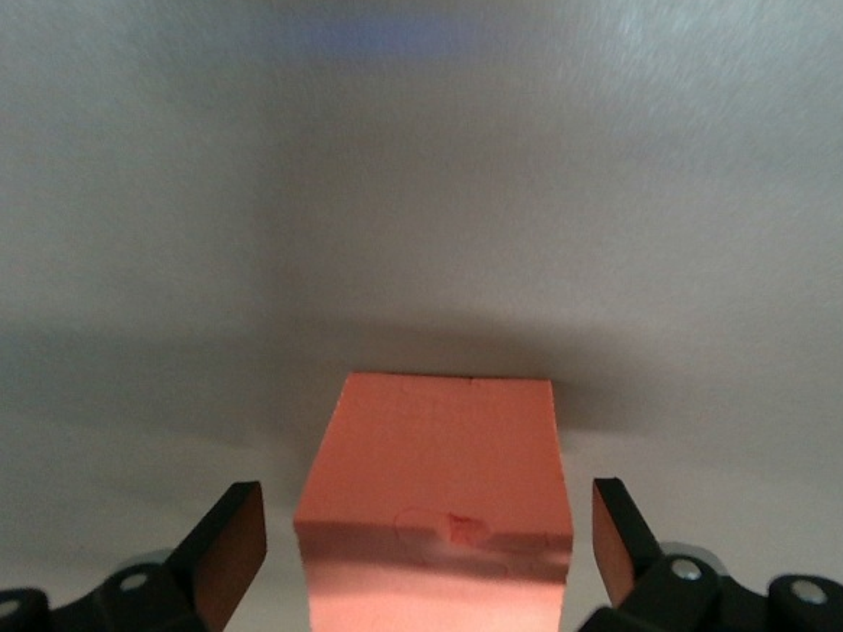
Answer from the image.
Operator: What is the separation between the fingertips and the orange block at x=430, y=504, in centimeters?
Robot: Something like 4.5 centimetres.
